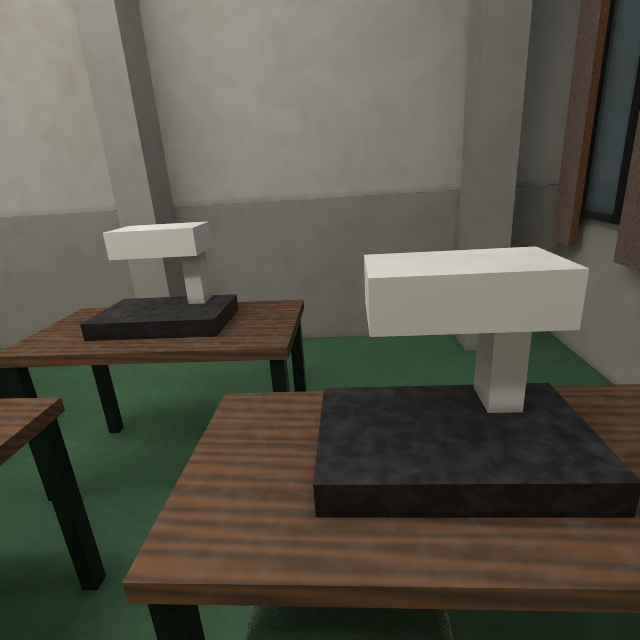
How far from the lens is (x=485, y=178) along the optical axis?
9.540 feet

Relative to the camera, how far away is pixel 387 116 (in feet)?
10.565

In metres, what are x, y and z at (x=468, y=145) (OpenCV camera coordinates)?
(1.070, -1.258, 3.036)

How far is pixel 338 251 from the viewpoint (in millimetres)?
3524

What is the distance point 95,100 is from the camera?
113.97 inches

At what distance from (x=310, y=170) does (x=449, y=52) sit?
1298mm

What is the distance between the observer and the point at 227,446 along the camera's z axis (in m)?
1.074

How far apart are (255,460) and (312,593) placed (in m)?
0.361

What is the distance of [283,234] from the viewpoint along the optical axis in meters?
3.505

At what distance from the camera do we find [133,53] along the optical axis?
2.913 metres

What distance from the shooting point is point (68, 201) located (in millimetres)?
3594

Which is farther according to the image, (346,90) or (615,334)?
(346,90)

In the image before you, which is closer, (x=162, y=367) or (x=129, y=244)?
(x=129, y=244)

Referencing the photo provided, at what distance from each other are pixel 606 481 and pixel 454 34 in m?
3.270

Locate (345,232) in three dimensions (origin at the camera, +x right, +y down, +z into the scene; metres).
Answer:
(0.210, -0.720, 3.467)

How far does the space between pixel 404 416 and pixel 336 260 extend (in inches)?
104.11

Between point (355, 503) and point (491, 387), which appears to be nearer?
point (355, 503)

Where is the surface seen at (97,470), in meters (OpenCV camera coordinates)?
(-1.173, 0.794, 2.222)

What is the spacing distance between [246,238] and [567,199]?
2.439 metres

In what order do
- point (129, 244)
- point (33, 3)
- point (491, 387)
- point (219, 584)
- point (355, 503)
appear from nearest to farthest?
point (219, 584), point (355, 503), point (491, 387), point (129, 244), point (33, 3)

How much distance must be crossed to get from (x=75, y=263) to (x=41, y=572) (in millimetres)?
2746

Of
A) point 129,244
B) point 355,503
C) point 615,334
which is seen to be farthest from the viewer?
point 615,334

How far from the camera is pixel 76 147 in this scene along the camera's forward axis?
344.0 centimetres
